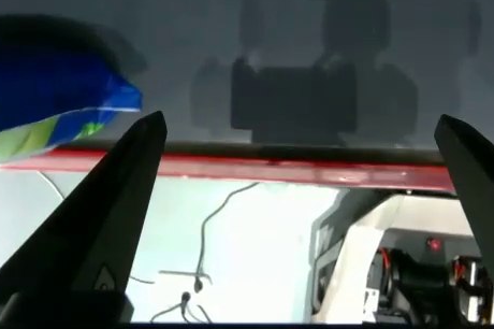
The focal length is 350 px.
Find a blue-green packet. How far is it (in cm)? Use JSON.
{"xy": [19, 87], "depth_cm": 15.0}
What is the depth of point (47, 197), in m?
1.16
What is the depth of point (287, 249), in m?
1.19
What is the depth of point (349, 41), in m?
0.21
